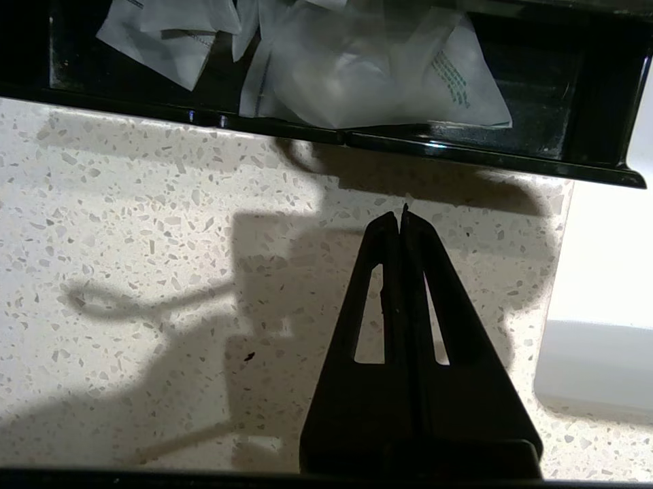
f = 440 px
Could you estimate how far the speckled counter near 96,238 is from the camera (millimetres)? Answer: 205 mm
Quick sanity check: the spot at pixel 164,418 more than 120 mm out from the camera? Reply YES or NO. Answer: YES
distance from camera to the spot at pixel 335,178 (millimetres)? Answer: 188 mm
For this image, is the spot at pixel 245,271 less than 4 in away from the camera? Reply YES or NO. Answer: NO
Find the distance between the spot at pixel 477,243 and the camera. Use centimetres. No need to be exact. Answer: 19 cm
